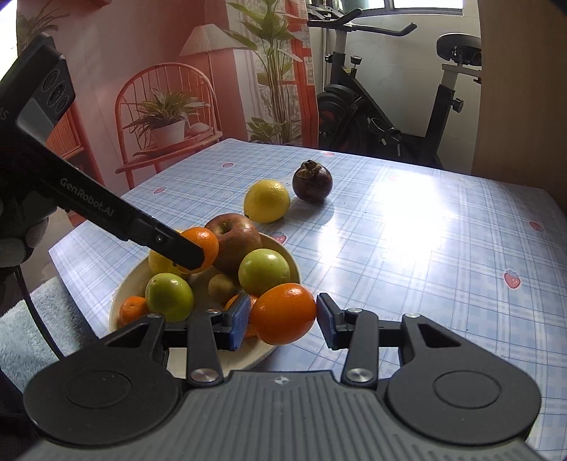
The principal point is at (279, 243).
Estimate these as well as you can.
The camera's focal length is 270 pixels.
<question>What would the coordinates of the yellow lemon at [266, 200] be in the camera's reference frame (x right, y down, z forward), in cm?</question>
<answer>(-1.8, -4.2, 33.3)</answer>
